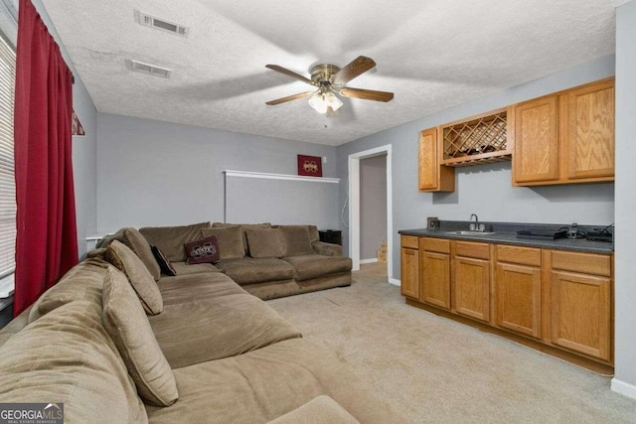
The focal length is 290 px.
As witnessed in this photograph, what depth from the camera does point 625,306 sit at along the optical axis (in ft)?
6.00

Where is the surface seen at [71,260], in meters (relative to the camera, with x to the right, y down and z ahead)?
(-1.70, 0.33, 1.97)

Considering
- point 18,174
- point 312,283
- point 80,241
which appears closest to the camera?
point 18,174

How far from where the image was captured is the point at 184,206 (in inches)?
175

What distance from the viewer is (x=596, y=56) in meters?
2.44

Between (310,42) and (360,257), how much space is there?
4.72 metres

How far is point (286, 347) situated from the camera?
145 centimetres

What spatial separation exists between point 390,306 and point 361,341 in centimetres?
104

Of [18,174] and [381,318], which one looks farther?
[381,318]

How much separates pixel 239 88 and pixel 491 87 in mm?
2725

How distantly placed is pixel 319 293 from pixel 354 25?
125 inches

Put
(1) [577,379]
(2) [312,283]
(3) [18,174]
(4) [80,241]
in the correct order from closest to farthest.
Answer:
1. (3) [18,174]
2. (1) [577,379]
3. (4) [80,241]
4. (2) [312,283]

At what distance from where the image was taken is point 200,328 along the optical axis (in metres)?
1.68

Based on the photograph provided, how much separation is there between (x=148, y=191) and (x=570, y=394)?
4966 mm

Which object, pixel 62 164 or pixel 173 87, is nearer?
pixel 62 164

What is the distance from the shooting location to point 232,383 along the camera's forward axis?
1132 millimetres

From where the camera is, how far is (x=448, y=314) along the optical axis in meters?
3.12

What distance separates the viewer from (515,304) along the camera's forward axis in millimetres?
2529

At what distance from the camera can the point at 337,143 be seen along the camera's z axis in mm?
5668

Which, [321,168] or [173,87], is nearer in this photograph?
[173,87]

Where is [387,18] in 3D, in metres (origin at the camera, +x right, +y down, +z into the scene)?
(0.47, -1.32, 1.95)

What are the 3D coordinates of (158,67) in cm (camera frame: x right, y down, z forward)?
(-147, -134, 265)

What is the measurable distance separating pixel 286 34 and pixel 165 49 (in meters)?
1.04
